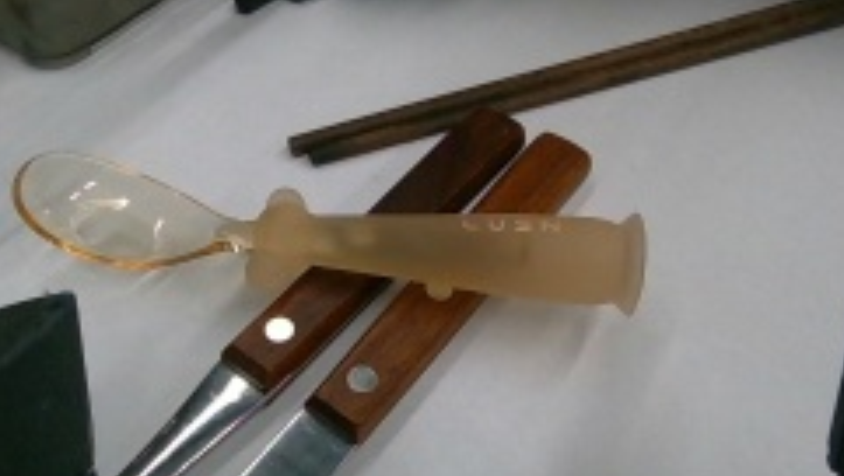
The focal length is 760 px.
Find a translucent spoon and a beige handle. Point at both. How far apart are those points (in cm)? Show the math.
Translucent spoon: at (110, 215), depth ~ 16.1 cm
Beige handle: at (523, 257), depth ~ 14.9 cm
Difference in the image plane ~ 8.6 cm
Depth difference = 16.1 - 14.9 = 1.2 cm
Distance = sqrt(difference in the image plane**2 + depth difference**2) = sqrt(8.6**2 + 1.2**2) = 8.7 cm
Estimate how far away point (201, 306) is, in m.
0.166
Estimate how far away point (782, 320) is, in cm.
17.3
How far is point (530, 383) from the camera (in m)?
0.158
